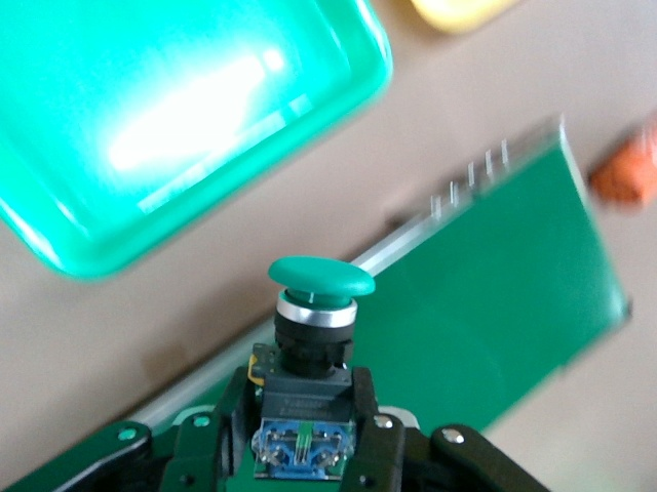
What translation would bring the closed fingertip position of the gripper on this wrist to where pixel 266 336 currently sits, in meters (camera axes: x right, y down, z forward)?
(-0.032, -0.001, 0.096)

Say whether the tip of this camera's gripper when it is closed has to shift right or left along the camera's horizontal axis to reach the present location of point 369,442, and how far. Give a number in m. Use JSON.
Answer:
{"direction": "right", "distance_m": 0.021}

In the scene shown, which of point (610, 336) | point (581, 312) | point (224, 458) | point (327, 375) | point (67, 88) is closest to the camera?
point (224, 458)

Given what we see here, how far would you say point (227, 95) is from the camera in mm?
261

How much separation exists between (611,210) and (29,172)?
45.8 cm

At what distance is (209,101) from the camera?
0.26 meters

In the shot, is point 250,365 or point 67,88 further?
point 67,88

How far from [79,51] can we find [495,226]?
0.908ft

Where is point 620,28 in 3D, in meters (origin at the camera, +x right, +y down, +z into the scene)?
(0.247, -0.188, 0.337)

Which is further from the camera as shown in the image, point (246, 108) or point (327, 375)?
point (246, 108)

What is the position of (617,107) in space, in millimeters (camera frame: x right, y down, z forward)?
(253, -125, 348)

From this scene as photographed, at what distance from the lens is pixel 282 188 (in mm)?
279

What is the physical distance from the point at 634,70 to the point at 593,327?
0.770 feet

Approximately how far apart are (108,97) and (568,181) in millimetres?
303

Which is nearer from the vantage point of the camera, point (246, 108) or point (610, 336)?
point (246, 108)

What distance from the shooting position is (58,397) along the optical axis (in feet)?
0.85

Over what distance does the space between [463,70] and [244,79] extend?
166 mm

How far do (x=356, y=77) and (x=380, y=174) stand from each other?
0.07 meters

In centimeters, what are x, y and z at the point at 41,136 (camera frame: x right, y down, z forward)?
(-17.4, -6.7, 23.7)

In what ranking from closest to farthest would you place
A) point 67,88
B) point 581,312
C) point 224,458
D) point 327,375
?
point 224,458 < point 327,375 < point 67,88 < point 581,312

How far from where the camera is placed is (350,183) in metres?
0.29

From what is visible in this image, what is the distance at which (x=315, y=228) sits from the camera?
11.42 inches

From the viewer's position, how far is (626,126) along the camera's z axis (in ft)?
1.16

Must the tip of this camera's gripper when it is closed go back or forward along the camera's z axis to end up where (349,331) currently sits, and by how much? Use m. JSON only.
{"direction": "back", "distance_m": 0.021}

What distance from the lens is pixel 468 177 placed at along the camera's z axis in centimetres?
31.8

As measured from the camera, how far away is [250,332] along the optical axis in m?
0.29

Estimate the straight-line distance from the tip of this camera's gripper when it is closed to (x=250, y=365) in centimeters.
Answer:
3.2
